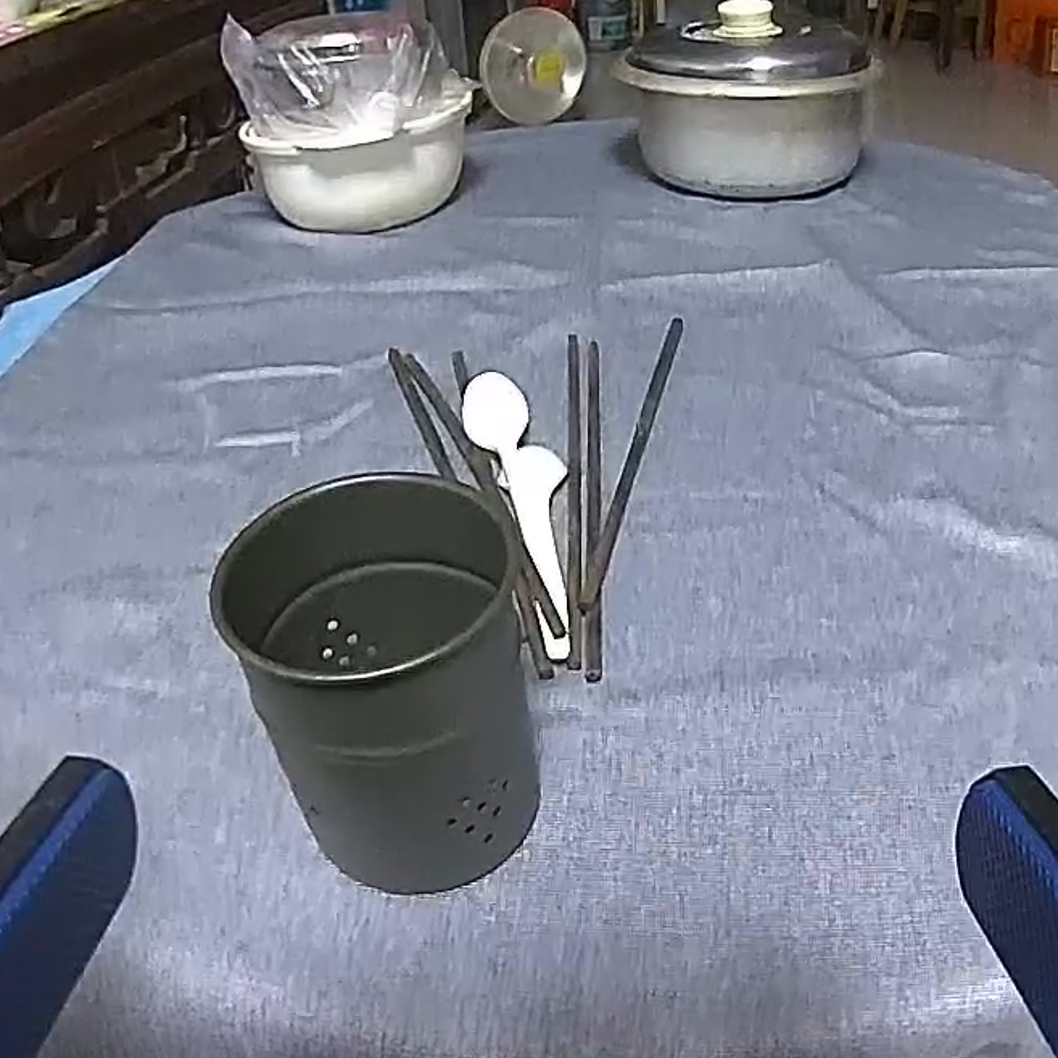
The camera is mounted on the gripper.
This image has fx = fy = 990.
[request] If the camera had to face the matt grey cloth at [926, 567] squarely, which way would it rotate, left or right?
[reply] right
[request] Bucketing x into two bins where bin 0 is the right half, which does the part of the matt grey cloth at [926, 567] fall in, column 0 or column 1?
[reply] column 0
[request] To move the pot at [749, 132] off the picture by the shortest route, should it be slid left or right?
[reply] right
